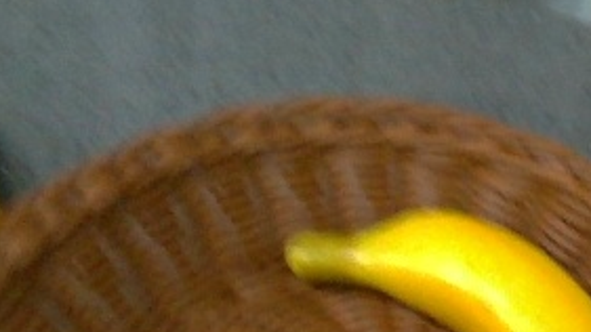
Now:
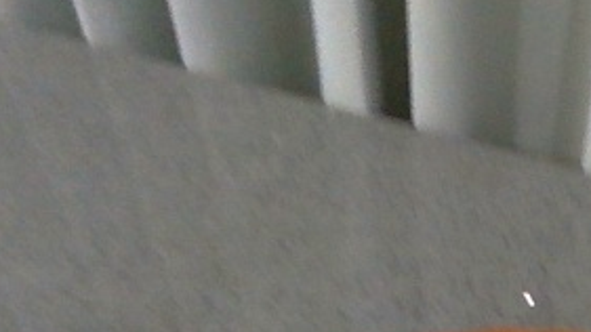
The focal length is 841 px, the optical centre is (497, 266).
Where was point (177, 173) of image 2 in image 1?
out of view
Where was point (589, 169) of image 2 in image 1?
out of view
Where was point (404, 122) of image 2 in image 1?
out of view
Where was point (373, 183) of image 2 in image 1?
out of view
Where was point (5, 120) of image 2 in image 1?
out of view
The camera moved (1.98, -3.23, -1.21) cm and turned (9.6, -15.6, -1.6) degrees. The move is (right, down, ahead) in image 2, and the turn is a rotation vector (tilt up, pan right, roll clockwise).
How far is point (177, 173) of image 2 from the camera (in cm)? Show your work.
Match in image 1: out of view, so can't triangulate
Estimated depth ~ 48.0 cm
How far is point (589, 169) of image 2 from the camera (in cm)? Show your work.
Match in image 1: out of view, so can't triangulate
Estimated depth ~ 51.0 cm
